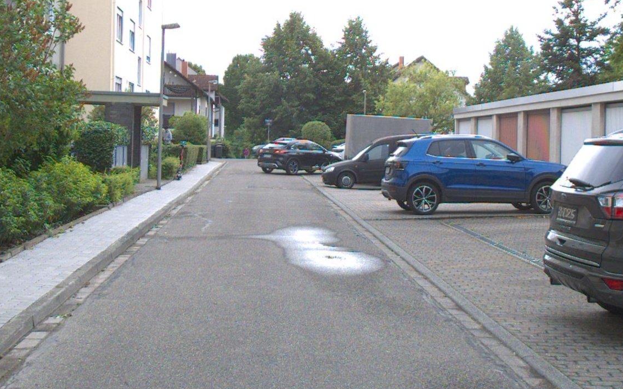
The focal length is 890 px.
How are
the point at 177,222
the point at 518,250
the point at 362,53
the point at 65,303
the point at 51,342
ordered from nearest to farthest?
the point at 51,342 < the point at 65,303 < the point at 518,250 < the point at 177,222 < the point at 362,53

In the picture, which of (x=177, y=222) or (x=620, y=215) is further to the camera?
(x=177, y=222)

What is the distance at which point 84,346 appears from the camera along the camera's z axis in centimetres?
675

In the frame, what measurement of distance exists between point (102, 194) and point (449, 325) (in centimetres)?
1005

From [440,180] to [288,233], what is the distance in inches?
188

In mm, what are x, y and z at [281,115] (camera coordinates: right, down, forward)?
(-2311, -5925, 69659)

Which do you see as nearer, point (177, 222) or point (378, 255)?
point (378, 255)

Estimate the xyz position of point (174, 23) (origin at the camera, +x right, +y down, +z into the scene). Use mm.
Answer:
(-3897, -4623, 24938)

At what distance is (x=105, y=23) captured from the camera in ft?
114

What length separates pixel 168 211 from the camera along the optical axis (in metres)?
18.6

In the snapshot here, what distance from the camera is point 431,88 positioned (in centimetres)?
5560

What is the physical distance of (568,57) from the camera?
134ft

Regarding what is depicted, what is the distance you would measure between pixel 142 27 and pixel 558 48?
66.4 ft

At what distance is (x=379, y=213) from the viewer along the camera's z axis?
60.9 ft

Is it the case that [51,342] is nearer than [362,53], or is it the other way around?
[51,342]

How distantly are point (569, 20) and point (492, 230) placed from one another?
27.3m

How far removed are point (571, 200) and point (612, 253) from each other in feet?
2.38

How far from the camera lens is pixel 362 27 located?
72444mm

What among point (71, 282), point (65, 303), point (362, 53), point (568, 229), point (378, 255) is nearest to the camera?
point (568, 229)

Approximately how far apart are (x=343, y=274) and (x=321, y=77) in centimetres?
6147

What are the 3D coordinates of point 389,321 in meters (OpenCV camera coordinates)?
(0.65, 1.02, 7.65)

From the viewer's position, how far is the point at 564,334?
744cm

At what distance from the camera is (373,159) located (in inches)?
1202
